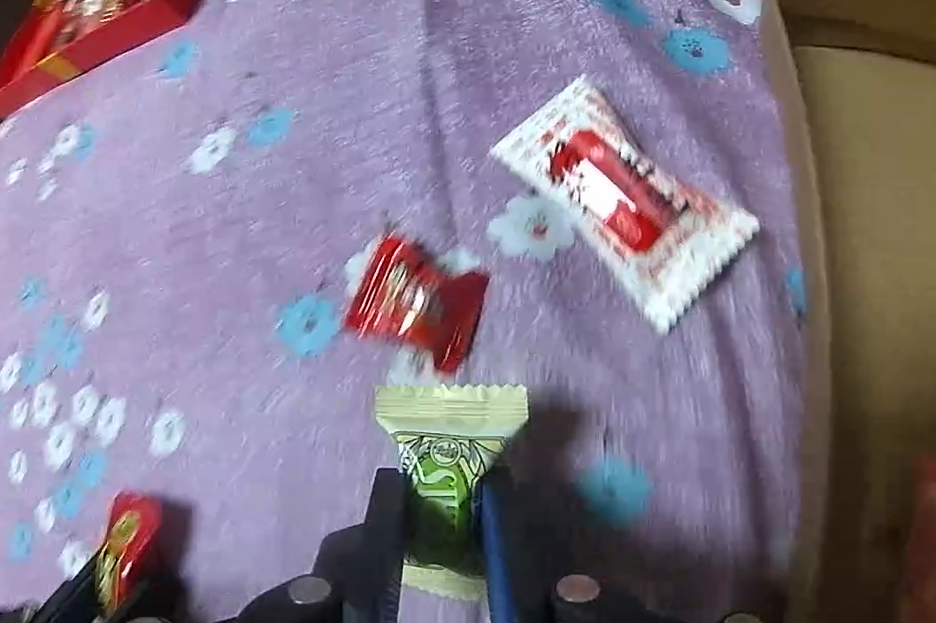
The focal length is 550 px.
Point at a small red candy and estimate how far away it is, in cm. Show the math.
Position in the image: (404, 300)
Edge pixels: (362, 278), (475, 328)
Apparent size = √((475 - 362)² + (328 - 278)²) = 124 px
Actual size ≈ 3.7 cm
Distance from the camera = focal length · actual size / apparent size = 550 · 3.7 / 124 = 16.4 cm
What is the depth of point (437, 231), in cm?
16.5
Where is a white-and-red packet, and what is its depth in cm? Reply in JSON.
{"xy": [665, 239], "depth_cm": 13.2}
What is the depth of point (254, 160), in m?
0.202
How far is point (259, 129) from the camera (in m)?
0.205
